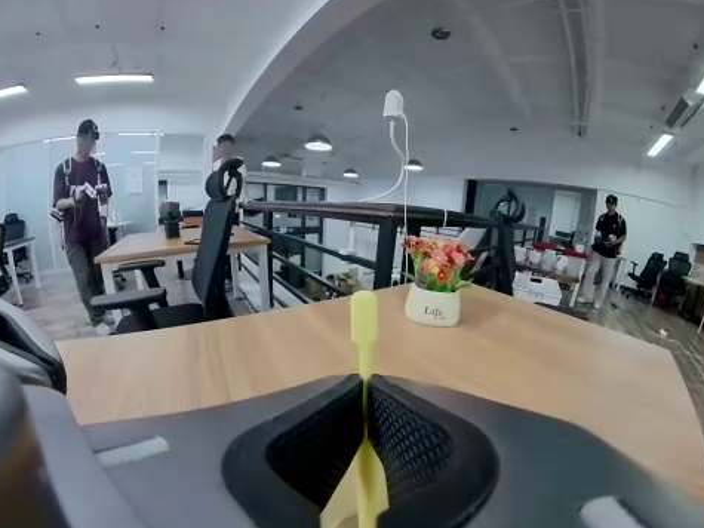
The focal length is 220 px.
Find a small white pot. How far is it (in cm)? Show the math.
Location: (429, 307)
Endpoints: (407, 301), (458, 312)
Apparent size = sqrt((458 - 407)**2 + (312 - 301)**2) = 52 px
True size ~ 11.2 cm
Distance = focal length * true size / apparent size = 220 * 11.2 / 52 = 47.4 cm
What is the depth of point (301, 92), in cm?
350.8
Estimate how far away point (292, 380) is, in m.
0.284
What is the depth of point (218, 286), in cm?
77.2
